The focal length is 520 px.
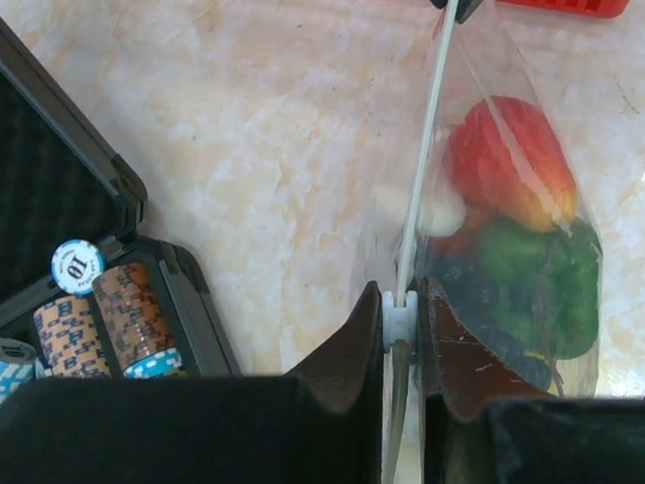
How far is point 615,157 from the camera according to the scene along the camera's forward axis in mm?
335

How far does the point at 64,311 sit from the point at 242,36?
0.850 ft

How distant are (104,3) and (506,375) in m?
0.556

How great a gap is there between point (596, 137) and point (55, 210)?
1.305ft

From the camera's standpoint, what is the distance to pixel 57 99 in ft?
1.256

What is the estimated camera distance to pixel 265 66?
44.7 centimetres

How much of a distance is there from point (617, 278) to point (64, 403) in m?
0.360

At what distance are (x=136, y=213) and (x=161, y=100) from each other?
0.131 metres

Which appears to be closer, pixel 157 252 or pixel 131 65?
pixel 157 252

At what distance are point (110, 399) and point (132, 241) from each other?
38.9cm

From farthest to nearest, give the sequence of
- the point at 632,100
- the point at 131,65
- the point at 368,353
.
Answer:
the point at 131,65, the point at 632,100, the point at 368,353

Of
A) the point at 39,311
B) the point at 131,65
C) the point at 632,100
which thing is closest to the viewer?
the point at 632,100

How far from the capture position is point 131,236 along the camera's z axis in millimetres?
416

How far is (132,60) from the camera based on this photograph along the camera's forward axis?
498mm

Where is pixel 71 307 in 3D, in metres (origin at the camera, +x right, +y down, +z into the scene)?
(-0.175, 0.046, 0.401)

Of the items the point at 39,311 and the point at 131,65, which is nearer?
the point at 39,311

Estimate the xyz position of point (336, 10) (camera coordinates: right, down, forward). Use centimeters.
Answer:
(1.2, -19.4, 43.0)

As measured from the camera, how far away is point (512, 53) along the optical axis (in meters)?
0.365

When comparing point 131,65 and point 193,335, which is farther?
point 131,65

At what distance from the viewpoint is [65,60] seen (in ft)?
1.728

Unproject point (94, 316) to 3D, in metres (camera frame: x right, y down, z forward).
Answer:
(-0.161, 0.053, 0.405)

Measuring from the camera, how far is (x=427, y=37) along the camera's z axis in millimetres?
397

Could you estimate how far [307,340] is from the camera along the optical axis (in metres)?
0.399
